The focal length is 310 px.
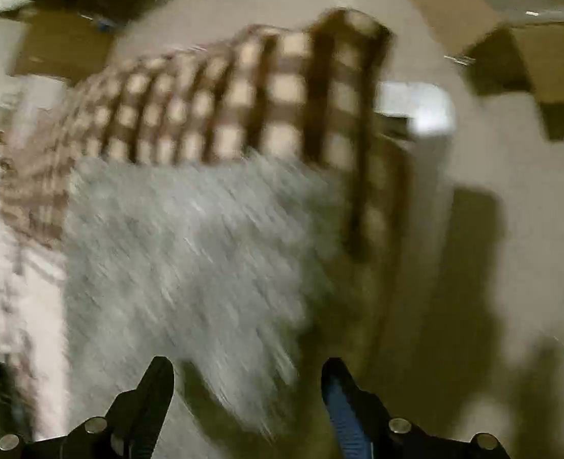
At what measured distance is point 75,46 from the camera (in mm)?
1382

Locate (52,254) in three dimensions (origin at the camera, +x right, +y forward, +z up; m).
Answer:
(-0.316, 0.347, -0.022)

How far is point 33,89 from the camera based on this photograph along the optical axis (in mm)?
1412

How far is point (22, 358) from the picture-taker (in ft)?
1.426

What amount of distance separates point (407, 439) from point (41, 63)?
2175 mm

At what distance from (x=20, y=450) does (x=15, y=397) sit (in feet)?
2.381

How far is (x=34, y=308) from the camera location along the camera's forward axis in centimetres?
38.4

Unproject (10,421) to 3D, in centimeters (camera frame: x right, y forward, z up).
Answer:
(-61.2, 39.8, -40.6)

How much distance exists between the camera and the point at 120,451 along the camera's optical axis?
2.20 inches

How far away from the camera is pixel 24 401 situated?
438 mm

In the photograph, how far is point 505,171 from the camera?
0.178m

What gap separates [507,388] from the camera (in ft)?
0.486

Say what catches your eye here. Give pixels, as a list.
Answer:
- pants [215,111]
- floor [529,243]

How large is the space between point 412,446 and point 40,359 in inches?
21.63

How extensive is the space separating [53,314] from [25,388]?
0.335 metres
